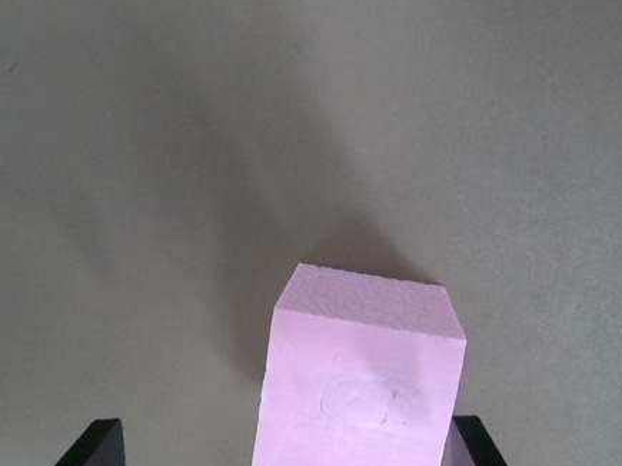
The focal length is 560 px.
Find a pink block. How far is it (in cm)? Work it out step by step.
Position in the image: (366, 348)
Edges: (266, 372), (452, 407)
Apparent span = sqrt((452 - 266)**2 + (407 - 372)**2) = 189 px
Actual span ~ 5.7 cm
Depth = focal length * actual span / apparent span = 560 * 5.7 / 189 = 16.9 cm
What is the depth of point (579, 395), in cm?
22.7
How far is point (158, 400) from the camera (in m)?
0.242
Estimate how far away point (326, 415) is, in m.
0.170
